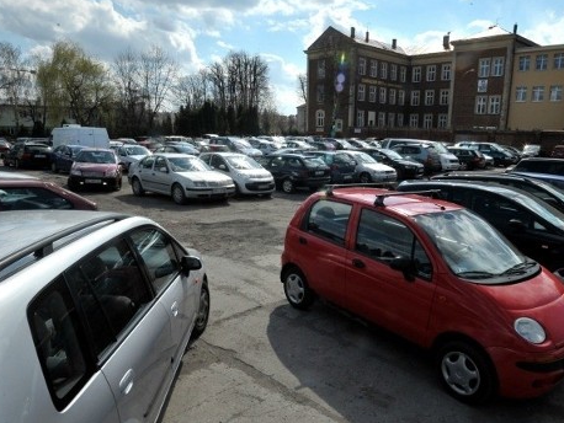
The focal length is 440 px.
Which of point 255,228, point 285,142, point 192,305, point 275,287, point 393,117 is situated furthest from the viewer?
point 393,117

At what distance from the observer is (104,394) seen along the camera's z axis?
2.15 meters

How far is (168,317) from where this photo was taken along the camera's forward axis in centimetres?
338

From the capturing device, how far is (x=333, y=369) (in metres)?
4.37

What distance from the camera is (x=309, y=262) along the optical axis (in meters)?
5.43

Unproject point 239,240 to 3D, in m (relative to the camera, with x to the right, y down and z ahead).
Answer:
(-0.97, 0.67, 10.12)

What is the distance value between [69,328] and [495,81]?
62.8m

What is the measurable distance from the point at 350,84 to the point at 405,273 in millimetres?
62863

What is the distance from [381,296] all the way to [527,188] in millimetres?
5975

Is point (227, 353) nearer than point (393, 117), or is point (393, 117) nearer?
point (227, 353)

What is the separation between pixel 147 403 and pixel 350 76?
64.9 metres

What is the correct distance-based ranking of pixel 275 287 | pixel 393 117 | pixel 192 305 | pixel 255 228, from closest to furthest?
1. pixel 192 305
2. pixel 275 287
3. pixel 255 228
4. pixel 393 117

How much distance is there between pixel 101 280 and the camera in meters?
2.59

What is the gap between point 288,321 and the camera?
5.55 m

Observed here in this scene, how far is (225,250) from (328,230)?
4.39 m

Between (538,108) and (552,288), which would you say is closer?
(552,288)

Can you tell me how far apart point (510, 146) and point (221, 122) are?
38.4 meters

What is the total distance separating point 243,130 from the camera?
65.4 metres

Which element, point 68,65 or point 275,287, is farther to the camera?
point 68,65

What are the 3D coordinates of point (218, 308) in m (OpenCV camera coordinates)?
(-0.88, 1.35, 6.09)

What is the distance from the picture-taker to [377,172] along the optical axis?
752 inches

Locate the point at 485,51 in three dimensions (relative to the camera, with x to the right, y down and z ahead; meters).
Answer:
(26.17, -20.57, 56.01)

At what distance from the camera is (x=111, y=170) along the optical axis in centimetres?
1729
